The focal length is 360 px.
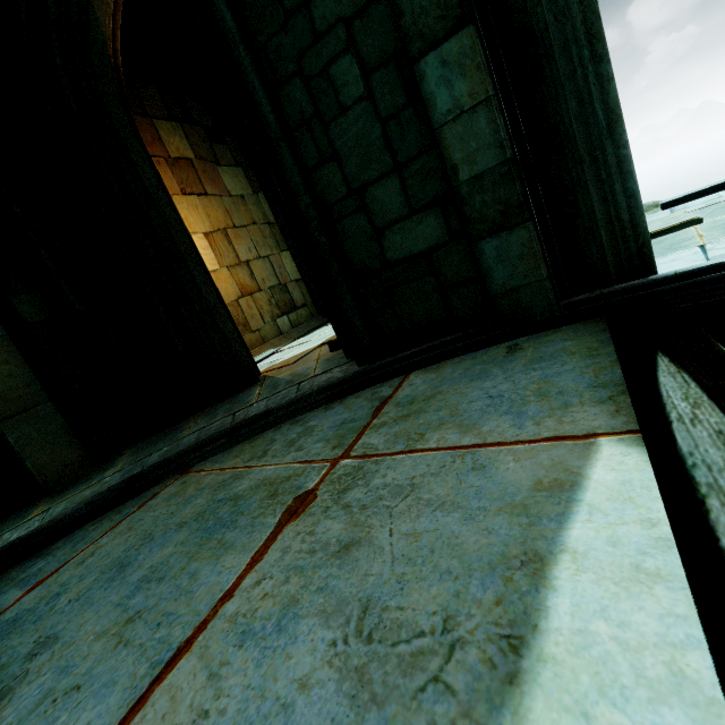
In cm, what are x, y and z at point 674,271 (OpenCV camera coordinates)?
(194, -57, 225)

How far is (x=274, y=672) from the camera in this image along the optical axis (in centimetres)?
99

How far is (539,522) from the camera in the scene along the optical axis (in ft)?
3.59

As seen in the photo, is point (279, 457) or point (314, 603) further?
point (279, 457)

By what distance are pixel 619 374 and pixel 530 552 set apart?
1.08 meters

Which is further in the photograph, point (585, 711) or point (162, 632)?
point (162, 632)

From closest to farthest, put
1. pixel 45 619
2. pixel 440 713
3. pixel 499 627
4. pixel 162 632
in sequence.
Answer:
pixel 440 713, pixel 499 627, pixel 162 632, pixel 45 619

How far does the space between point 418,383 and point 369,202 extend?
148 cm

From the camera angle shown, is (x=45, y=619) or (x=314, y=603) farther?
(x=45, y=619)

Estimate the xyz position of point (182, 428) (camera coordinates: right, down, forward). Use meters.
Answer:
(-2.13, 0.78, 4.29)

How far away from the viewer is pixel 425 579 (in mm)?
1072

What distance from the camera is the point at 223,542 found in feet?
5.64

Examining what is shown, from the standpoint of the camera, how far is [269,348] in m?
7.89

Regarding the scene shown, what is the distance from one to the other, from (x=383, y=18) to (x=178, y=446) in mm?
3820

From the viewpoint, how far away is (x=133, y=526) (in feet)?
7.68

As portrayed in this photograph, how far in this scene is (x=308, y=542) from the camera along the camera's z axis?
1.46 metres

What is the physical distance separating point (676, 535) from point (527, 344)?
156 cm

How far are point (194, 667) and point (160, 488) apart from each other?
6.53 feet

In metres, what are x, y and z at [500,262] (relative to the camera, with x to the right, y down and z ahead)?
(0.97, -0.71, 2.56)

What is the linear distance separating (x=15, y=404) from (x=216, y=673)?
425cm

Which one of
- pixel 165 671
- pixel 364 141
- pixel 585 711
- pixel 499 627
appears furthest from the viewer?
pixel 364 141

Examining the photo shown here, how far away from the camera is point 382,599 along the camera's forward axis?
1067 millimetres

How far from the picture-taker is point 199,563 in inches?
64.2
